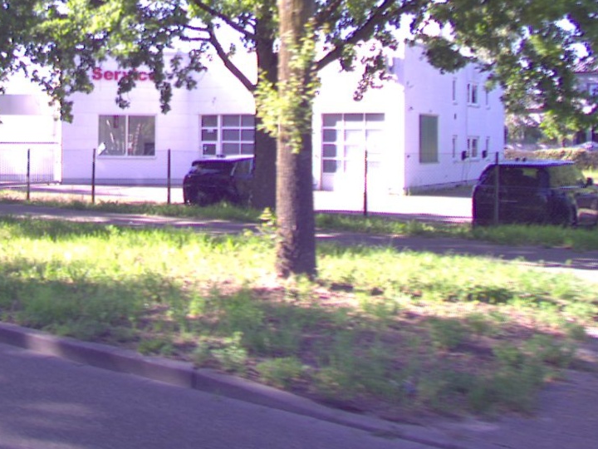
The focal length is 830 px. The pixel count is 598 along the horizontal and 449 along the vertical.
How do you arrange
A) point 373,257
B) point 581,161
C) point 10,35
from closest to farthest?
point 373,257
point 10,35
point 581,161

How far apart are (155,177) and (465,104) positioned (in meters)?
16.2

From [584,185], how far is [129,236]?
1269 cm

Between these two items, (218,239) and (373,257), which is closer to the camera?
(373,257)

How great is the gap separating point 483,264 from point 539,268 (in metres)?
0.56

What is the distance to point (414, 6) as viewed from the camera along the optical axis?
1660cm

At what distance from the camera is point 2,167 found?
42.0 meters

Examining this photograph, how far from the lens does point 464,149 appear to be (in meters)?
44.8

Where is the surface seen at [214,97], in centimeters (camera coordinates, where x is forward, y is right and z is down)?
(4016, -405, -594)

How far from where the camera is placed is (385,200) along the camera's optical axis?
113ft

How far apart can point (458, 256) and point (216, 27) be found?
25.8ft

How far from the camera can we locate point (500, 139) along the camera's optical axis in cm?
5124

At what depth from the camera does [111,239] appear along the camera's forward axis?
38.0 feet

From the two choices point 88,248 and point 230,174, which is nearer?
point 88,248

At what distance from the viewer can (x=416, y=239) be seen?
12864 millimetres

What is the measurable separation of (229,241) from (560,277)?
4.17 meters

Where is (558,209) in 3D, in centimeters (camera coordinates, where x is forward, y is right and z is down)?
(1798, 494, -37)

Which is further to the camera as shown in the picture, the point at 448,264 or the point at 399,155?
the point at 399,155

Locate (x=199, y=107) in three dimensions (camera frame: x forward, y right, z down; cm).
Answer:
(4055, -483, -550)

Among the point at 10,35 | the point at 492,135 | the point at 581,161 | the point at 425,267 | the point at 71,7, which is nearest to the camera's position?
the point at 425,267

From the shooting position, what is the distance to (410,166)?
37.3 meters

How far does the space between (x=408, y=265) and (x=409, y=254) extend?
1.32 m

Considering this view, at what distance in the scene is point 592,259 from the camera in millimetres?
11280
